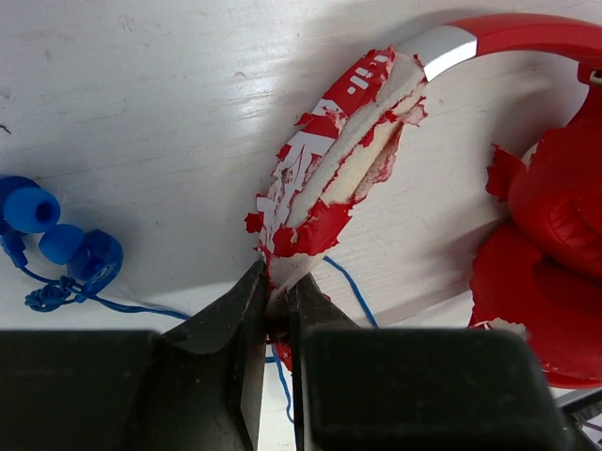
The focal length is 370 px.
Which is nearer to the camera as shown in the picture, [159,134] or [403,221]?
[159,134]

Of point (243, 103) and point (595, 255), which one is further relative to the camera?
point (595, 255)

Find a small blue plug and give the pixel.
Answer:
(56, 240)

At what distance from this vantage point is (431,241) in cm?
17.5

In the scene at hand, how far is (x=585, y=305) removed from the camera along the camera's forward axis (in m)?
0.140

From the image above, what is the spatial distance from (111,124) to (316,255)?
68 mm

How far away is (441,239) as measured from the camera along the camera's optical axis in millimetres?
177

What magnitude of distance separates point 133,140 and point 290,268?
0.191 ft

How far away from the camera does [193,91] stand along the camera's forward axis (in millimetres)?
101

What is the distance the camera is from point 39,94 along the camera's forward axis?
90mm

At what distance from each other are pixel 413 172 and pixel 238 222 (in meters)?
0.071

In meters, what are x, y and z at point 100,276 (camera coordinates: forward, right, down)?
(0.111, -0.059, 0.014)

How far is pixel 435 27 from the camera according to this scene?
0.108 m

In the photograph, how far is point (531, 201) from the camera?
13.7 centimetres

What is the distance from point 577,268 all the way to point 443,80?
93 millimetres

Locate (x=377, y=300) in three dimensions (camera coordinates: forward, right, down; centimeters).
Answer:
(19.0, 4.3, 3.7)

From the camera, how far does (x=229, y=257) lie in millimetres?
141

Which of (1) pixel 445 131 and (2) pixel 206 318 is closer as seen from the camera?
(2) pixel 206 318
